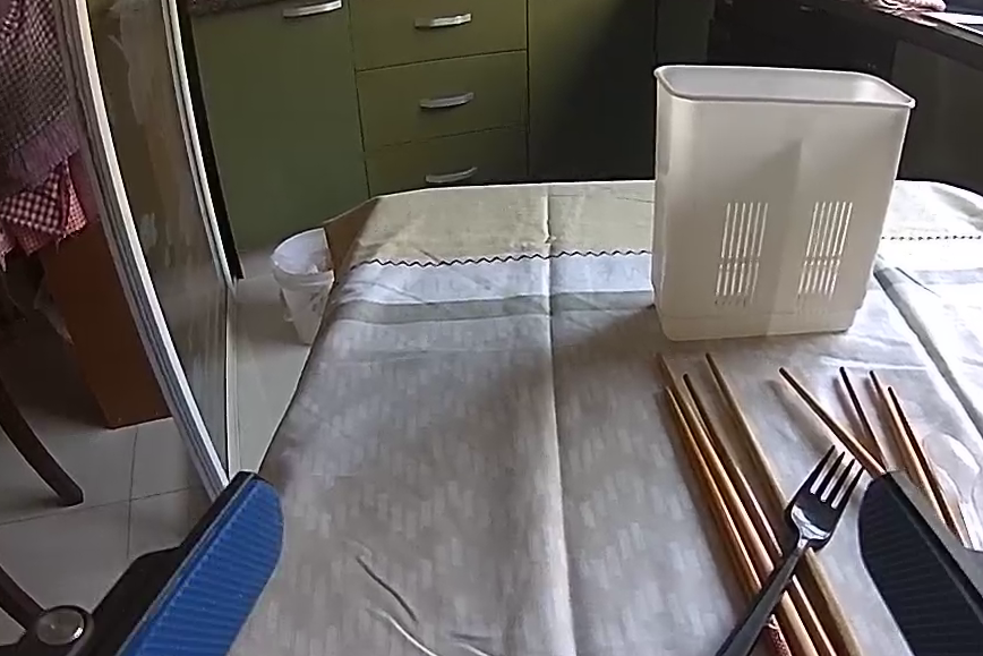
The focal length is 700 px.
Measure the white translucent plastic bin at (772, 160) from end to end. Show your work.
Real size ≈ 16.2 cm
Opposite edges: (780, 333), (785, 69)
Apparent size = √((785 − 780)² + (333 − 69)²) = 264 px
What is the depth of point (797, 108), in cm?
34.0
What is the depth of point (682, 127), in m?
0.347
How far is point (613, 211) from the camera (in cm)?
57.5
